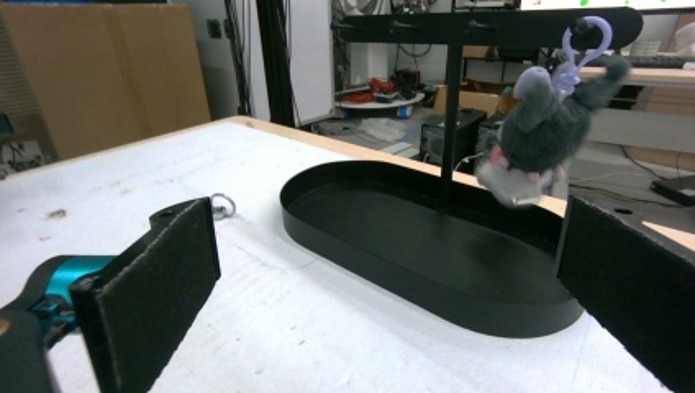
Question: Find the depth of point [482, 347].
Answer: Depth: 23.3 cm.

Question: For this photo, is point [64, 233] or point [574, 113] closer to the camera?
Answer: Point [574, 113] is nearer the lens.

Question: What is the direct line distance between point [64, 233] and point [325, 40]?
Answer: My estimate is 259.2 cm.

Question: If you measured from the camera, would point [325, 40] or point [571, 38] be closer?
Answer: Point [571, 38] is closer to the camera.

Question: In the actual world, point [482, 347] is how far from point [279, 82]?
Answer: That's roughly 144.0 cm.

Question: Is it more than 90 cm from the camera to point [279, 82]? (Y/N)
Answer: Y

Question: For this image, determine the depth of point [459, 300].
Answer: About 23.9 cm from the camera.

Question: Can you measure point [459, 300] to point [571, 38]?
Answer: Somewhere around 19.1 cm.

